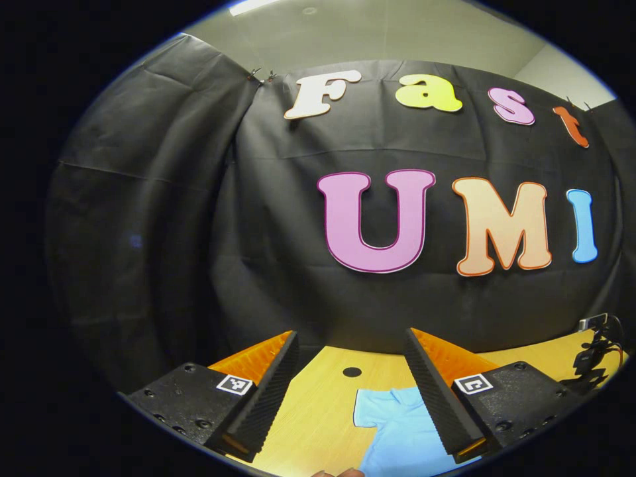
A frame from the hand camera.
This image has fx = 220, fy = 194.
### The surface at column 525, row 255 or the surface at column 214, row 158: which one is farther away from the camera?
surface at column 214, row 158

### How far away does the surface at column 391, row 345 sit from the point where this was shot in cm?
54.0

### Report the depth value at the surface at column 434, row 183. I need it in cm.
46.2

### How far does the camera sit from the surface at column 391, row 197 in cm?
50.9

